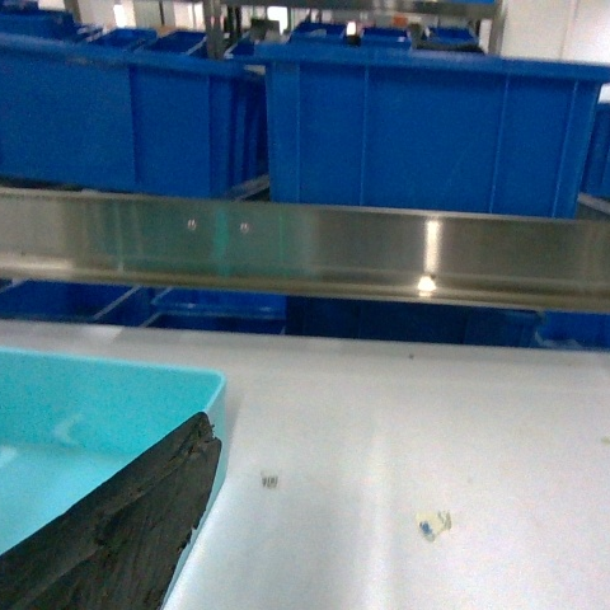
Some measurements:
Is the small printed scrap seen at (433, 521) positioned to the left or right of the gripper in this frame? Right
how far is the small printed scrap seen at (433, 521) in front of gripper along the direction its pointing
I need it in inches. 8 in
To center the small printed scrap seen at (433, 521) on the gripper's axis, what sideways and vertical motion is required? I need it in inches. Right by 1 in and down by 11 in
